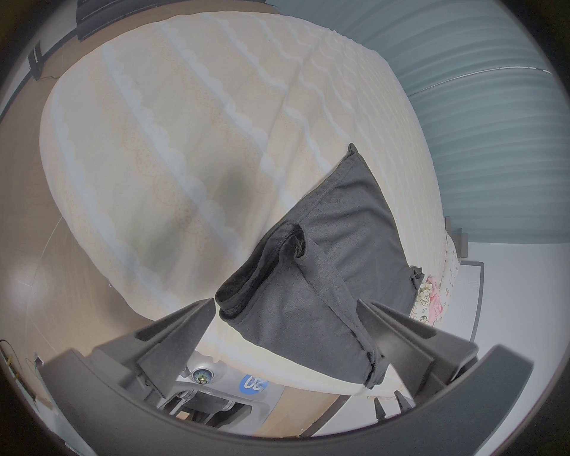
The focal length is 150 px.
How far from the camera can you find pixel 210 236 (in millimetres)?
121

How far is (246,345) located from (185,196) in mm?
158

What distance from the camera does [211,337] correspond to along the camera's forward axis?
0.401ft

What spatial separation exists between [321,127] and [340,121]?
6.0cm

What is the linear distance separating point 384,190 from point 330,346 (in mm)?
302

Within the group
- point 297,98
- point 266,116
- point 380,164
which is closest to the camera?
point 266,116

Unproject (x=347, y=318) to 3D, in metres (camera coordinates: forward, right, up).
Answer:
(0.197, 0.091, -0.133)

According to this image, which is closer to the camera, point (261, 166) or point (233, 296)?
point (233, 296)

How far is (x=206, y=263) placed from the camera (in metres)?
0.119

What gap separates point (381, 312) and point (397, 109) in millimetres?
726

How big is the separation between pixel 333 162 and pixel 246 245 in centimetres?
16.1

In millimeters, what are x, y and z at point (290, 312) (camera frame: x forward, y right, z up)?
(156, 7, -92)

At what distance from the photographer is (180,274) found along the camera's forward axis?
0.108 meters

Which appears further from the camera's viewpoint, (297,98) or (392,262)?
(392,262)

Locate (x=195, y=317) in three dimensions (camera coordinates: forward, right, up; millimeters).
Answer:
(67, -47, -47)

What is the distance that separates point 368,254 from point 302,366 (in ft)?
0.656

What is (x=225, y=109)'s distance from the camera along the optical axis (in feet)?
0.410

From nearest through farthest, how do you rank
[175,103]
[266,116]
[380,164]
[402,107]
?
[175,103] < [266,116] < [380,164] < [402,107]

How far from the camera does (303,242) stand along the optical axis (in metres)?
0.153

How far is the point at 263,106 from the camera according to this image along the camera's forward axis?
14.4 cm

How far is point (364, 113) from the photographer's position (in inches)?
10.53

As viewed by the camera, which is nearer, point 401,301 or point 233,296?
point 233,296

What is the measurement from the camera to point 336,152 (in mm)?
205
